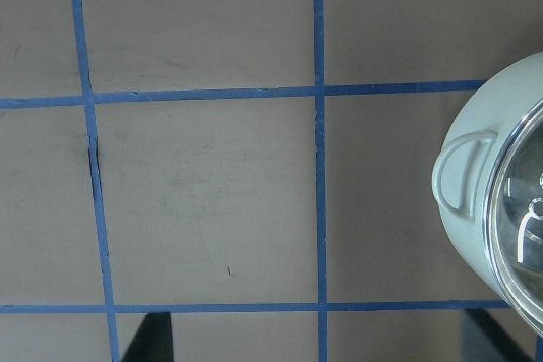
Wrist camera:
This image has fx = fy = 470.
Question: my fingertips and the lid, less than 80 cm apart? Format: JSON
Answer: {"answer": true}

